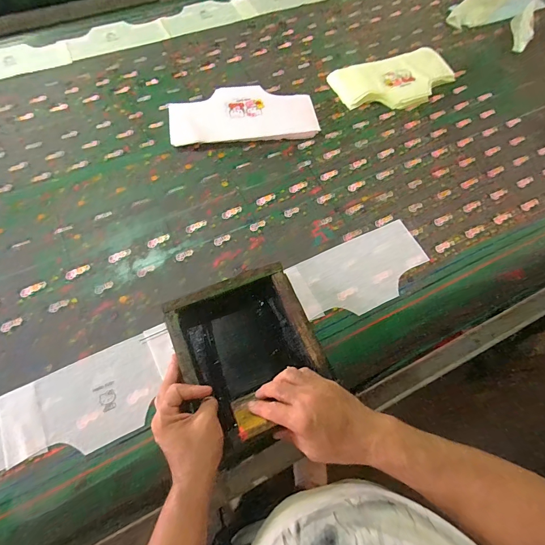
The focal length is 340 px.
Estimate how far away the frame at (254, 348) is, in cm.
53.9
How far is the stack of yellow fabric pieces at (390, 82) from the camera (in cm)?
87.0
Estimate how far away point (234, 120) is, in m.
0.790
